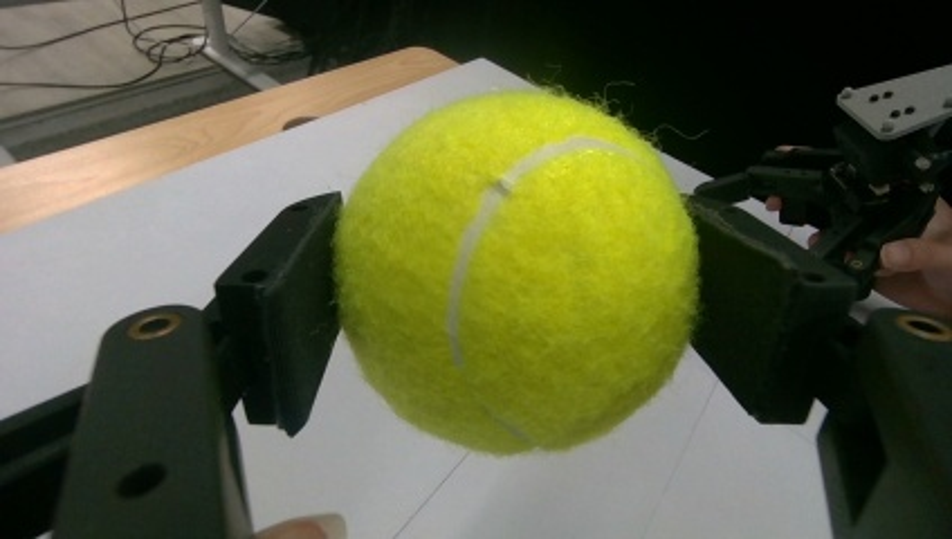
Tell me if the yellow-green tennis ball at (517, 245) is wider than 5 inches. No.
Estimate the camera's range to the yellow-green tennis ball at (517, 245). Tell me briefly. Around 3.0 inches.
